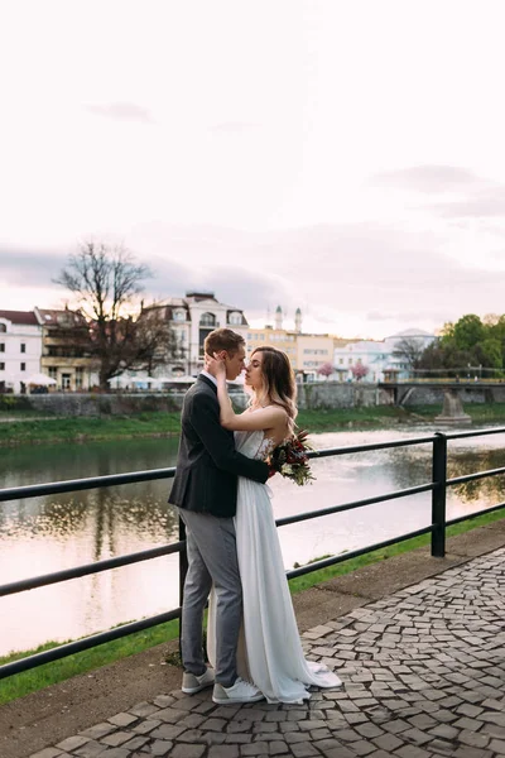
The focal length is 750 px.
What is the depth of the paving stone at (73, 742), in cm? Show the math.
Opposite edges: (60, 752), (89, 737)
Physical span ≈ 13.3 cm
Span in the image = √((89 − 60)² + (752 − 737)²) = 33 px
Depth = focal length × physical span / span in the image = 750 × 13.3 / 33 = 302.3 cm
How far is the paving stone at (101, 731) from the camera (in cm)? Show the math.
Opposite edges: (86, 737), (115, 724)
Physical span ≈ 12.9 cm
Span in the image = √((115 − 86)² + (737 − 724)²) = 32 px
Depth = focal length × physical span / span in the image = 750 × 12.9 / 32 = 302.3 cm
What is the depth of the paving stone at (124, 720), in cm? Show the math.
Opposite edges: (107, 720), (138, 717)
Physical span ≈ 13.3 cm
Span in the image = √((138 − 107)² + (720 − 717)²) = 31 px
Depth = focal length × physical span / span in the image = 750 × 13.3 / 31 = 321.8 cm
